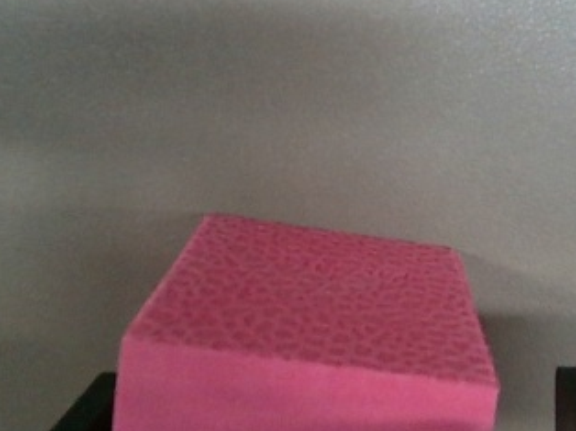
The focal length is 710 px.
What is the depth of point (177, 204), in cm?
16.2
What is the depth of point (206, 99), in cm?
15.8
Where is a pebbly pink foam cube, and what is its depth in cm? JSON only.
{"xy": [307, 402], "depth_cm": 10.8}
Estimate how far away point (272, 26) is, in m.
0.156
